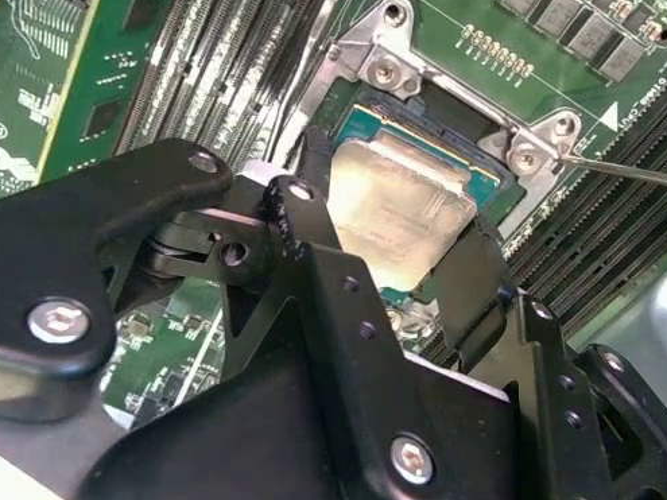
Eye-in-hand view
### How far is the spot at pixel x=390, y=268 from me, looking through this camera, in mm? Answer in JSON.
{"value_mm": 155}

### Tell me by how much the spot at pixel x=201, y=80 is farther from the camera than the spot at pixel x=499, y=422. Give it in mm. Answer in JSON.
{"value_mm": 59}

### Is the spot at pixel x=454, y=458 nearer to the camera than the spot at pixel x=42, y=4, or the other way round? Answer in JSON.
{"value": "spot at pixel x=454, y=458"}

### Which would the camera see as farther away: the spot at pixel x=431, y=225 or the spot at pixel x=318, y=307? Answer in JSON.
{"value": "spot at pixel x=431, y=225"}

